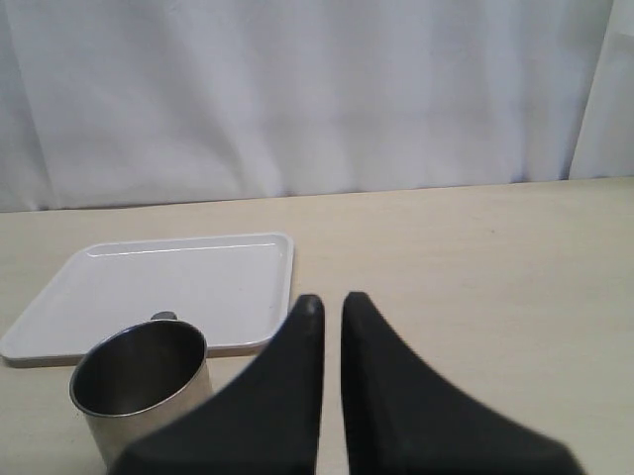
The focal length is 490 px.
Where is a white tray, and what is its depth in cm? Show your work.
Location: (225, 284)
Edge pixels: (28, 307), (290, 289)
Apparent size = sqrt((290 - 28)^2 + (307 - 289)^2) = 263 px
Real size ≈ 27.7 cm
Depth = focal length * real size / apparent size = 490 * 27.7 / 263 = 51.6 cm
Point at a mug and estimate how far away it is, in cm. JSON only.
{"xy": [144, 376], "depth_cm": 35.8}
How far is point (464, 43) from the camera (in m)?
0.623
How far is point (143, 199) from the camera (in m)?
0.747
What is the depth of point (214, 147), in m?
0.701
